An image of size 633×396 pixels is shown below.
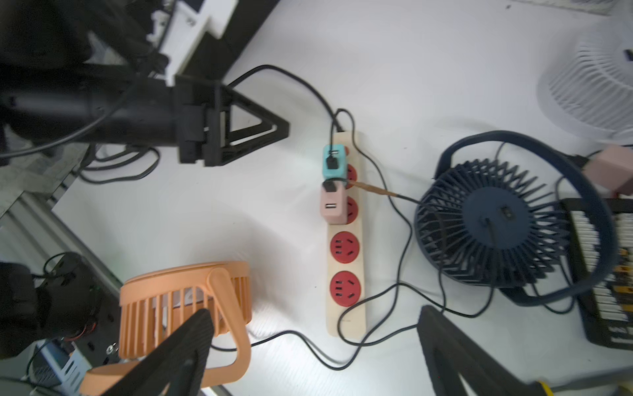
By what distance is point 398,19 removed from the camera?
0.43 m

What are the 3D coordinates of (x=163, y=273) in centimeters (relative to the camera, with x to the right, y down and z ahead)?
(-14.2, 7.0, 21.0)

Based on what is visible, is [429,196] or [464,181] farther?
[429,196]

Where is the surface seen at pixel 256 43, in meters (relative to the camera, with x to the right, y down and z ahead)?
(-0.123, -0.302, 0.475)

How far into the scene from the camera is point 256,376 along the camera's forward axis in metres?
0.28

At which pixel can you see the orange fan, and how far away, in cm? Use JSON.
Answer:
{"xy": [184, 294], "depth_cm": 21.9}

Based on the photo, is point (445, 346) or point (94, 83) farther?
point (94, 83)

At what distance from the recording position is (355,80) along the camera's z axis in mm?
398

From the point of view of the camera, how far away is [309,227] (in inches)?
12.88

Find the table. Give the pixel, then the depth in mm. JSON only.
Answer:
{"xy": [212, 219], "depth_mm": 360}

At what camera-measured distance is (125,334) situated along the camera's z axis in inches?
8.05

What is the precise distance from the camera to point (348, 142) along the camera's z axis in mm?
345

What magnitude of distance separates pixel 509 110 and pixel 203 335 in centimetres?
45.0

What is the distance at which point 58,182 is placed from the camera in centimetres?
45.9

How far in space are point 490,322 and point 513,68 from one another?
35.9 cm

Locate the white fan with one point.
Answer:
(595, 78)

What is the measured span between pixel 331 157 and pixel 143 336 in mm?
242

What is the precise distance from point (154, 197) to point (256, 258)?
0.746ft

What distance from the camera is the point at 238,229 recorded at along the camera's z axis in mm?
346

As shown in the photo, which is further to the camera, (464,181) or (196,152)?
(464,181)
